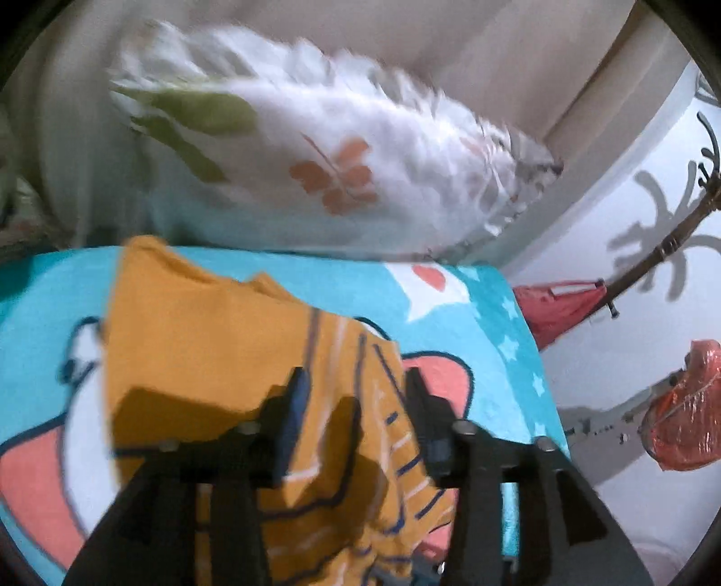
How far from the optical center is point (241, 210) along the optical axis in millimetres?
213

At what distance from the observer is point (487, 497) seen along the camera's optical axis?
1.92 inches

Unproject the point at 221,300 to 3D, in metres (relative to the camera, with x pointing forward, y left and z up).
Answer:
(0.201, 0.107, 0.000)

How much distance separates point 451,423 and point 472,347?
31.1 cm

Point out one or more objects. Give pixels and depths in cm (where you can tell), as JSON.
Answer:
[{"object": "turquoise cartoon blanket", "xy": [454, 315], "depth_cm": 37.3}, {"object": "white floral pillow", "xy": [342, 158], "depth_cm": 18.8}, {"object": "small orange sweater", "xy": [216, 352]}]

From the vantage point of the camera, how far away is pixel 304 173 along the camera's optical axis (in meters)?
0.19

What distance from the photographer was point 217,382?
159 millimetres

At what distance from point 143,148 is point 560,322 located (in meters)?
0.89

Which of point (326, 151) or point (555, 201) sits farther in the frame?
point (555, 201)

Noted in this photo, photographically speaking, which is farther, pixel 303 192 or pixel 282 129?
pixel 303 192

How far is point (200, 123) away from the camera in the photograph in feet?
0.42

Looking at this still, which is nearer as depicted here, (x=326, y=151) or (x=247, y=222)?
(x=326, y=151)

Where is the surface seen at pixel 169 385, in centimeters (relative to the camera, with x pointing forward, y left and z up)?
(14.2, 12.0, -5.4)

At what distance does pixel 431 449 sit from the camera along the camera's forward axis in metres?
0.07

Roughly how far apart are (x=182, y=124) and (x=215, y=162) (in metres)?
0.04

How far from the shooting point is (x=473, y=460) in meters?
0.06

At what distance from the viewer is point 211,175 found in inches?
6.76

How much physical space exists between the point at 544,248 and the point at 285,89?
1030mm
